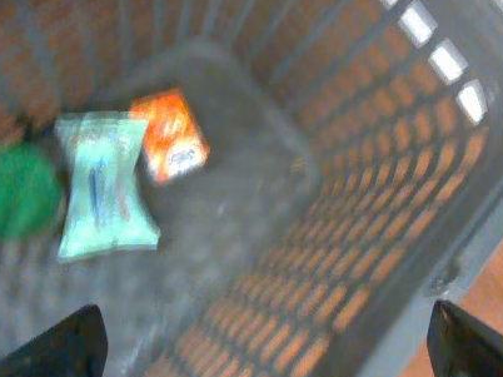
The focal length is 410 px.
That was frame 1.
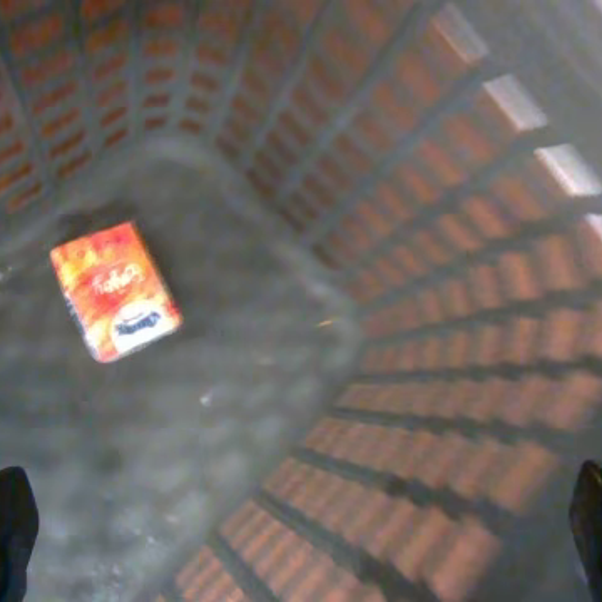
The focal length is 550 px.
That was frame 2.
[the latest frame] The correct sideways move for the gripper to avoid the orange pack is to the right.
